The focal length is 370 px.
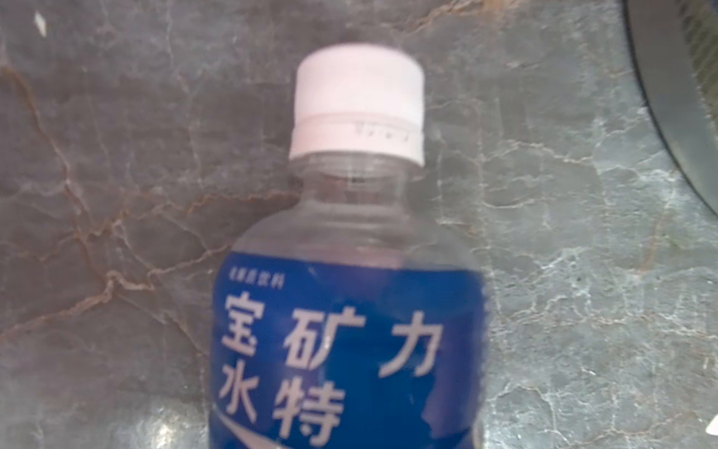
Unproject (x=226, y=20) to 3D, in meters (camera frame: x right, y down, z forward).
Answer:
(-0.041, -0.057, 0.119)

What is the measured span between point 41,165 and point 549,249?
0.164 metres

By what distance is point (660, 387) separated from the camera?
0.139 meters

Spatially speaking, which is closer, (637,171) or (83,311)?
(83,311)

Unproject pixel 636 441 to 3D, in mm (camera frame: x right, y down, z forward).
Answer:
(103, 76, 137)

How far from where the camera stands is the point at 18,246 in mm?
108

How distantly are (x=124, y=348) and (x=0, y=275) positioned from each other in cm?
4.1

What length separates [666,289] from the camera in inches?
5.50

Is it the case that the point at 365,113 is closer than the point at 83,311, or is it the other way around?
the point at 365,113

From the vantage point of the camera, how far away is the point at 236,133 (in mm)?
119

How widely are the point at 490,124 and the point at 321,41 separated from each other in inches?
2.37

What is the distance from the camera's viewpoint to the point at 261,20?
0.396ft

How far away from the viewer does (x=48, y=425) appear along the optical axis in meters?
0.107

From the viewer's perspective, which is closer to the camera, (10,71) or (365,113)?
(365,113)

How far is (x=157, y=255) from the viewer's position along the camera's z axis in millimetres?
114

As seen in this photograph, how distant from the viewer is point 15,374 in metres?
0.107
